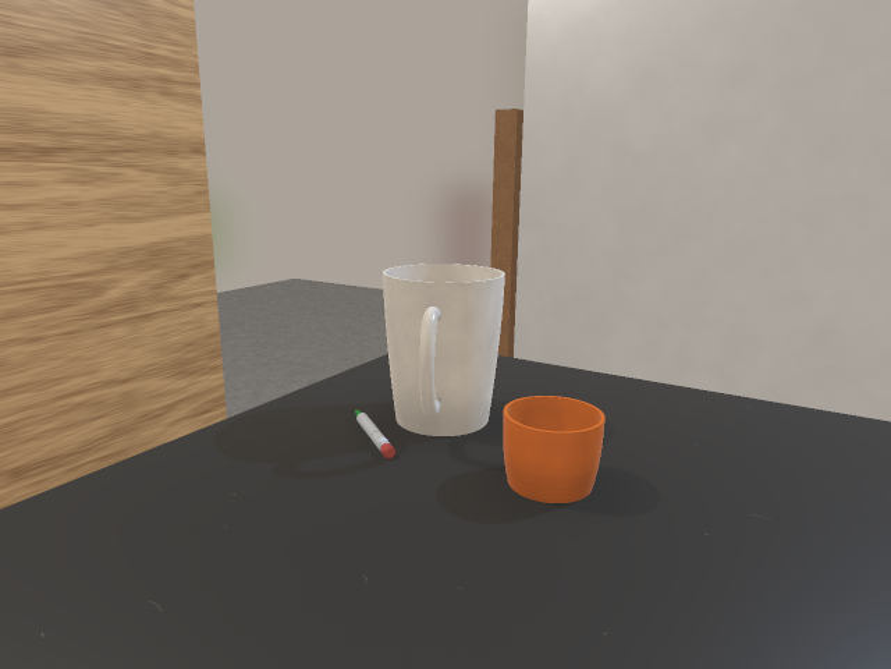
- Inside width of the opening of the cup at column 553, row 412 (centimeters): 5.8
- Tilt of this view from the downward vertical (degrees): 76
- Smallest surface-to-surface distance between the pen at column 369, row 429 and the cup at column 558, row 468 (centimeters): 7.8
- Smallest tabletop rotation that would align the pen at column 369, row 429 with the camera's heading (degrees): 24
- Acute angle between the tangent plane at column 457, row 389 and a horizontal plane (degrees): 84
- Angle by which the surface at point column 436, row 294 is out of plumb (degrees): 1
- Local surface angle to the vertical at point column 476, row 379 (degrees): 6
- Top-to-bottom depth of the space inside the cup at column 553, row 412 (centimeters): 4.3
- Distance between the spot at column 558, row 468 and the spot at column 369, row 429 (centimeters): 15.5
